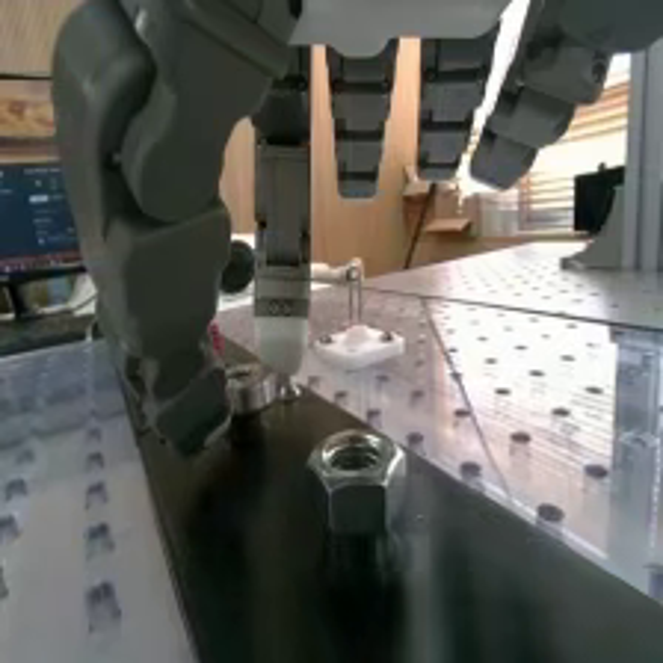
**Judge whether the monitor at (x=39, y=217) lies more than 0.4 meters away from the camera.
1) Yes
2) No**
1

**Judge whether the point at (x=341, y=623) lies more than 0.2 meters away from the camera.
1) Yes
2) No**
2

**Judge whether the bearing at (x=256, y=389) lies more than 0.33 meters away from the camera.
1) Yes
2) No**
2

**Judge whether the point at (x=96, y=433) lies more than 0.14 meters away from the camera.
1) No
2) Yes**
2

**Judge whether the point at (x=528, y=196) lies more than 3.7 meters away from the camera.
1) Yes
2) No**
2

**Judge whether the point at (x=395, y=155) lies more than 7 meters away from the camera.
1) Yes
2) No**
2

